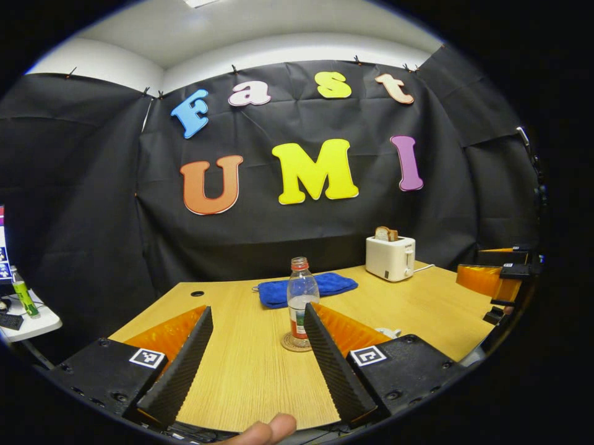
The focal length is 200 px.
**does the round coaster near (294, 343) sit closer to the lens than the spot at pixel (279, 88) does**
yes

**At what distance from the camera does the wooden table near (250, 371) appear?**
approx. 251 millimeters

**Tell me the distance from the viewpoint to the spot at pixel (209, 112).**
approx. 773 millimeters

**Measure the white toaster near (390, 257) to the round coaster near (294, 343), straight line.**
approx. 470 millimeters

